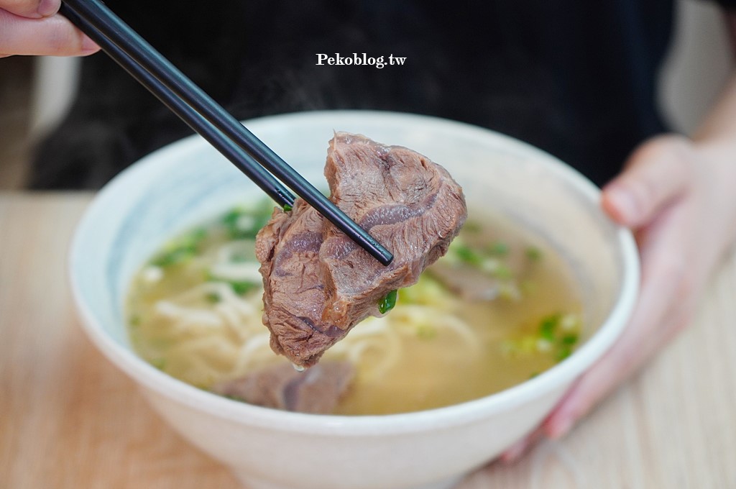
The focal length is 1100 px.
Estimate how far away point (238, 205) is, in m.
0.570
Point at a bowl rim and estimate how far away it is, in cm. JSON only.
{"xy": [372, 420], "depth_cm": 39.1}
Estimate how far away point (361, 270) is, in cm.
36.3
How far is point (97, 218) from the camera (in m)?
0.478
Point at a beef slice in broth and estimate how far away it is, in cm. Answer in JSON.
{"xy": [342, 267], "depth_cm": 36.2}
